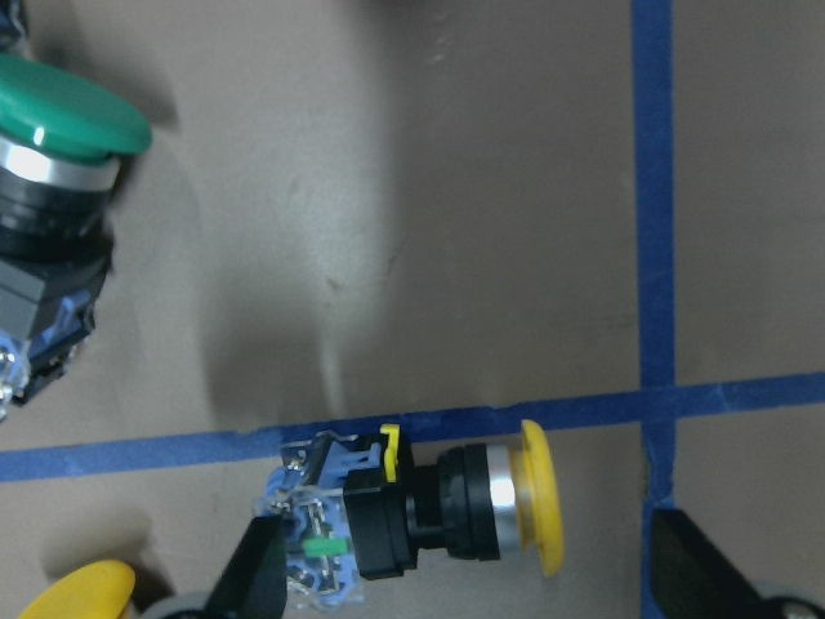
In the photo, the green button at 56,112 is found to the left of the gripper.
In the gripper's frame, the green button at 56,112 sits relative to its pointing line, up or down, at 101 mm up.
